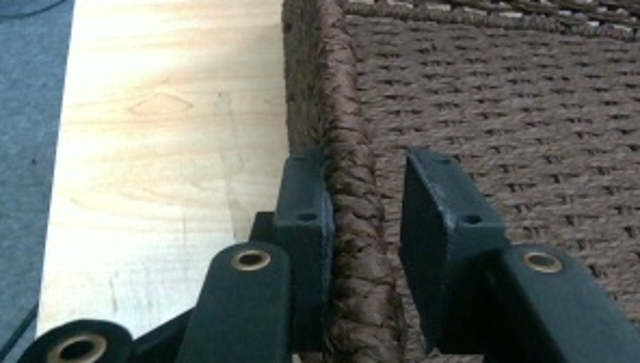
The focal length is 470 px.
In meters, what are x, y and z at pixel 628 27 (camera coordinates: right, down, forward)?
(0.200, -0.100, 0.298)

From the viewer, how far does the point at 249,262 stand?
7.6 centimetres

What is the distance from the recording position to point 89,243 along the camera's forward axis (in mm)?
193

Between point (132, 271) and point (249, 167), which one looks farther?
point (249, 167)

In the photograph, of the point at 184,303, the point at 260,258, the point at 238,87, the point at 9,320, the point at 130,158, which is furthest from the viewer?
the point at 9,320

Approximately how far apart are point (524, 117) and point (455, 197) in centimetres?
19.0

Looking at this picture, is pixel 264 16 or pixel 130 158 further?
pixel 264 16

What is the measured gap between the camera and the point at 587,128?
0.253m

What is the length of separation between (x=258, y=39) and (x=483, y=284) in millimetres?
230

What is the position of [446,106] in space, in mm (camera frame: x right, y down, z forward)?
(67, -40, 248)

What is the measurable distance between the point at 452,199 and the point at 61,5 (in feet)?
4.426

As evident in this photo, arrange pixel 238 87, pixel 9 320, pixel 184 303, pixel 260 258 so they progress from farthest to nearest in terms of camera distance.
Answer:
pixel 9 320
pixel 238 87
pixel 184 303
pixel 260 258

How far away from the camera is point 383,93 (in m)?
0.247

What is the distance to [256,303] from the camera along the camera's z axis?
6.4 cm

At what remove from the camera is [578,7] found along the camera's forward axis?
0.288 metres

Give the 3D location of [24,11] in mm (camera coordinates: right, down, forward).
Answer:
(-724, -417, 1143)

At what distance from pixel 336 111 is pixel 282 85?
14.7 centimetres

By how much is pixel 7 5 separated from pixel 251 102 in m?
1.232

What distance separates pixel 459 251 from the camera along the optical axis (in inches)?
3.05

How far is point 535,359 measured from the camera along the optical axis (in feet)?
0.194

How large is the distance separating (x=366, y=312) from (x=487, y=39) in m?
0.251

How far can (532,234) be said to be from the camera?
211 mm
